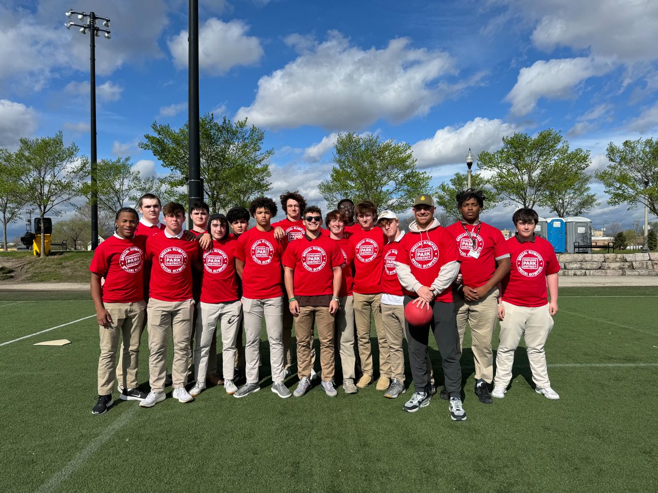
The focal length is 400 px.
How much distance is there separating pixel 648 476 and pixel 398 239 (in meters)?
2.76

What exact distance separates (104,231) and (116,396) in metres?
45.2

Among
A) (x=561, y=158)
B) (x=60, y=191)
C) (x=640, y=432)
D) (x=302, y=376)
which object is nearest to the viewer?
(x=640, y=432)

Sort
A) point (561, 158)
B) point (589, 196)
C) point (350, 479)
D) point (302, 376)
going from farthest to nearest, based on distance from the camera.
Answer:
point (589, 196), point (561, 158), point (302, 376), point (350, 479)

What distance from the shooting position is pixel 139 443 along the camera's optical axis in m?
3.27

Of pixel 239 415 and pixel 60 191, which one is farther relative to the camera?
pixel 60 191

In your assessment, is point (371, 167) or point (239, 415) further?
point (371, 167)

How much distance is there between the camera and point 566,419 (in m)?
3.69

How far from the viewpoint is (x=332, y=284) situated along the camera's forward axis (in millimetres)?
4344

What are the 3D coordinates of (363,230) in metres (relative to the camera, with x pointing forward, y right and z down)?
(4.74, 0.41, -0.19)

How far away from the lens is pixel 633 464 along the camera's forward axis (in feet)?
9.56

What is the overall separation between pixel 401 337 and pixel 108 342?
2978mm

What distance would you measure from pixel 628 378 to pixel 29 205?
1047 inches

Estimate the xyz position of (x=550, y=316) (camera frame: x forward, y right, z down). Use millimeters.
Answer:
(4188, 2328, 736)

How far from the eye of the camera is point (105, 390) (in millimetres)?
3936

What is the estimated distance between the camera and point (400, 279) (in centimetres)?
387

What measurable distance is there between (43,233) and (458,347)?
878 inches

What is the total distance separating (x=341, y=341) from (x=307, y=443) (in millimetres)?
1331

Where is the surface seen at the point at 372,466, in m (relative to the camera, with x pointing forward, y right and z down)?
(2.94, 0.32, 1.63)

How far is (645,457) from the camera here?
3.02 meters

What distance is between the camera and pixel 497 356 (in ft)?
14.0

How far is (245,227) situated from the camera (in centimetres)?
473

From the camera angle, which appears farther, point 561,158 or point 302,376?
point 561,158
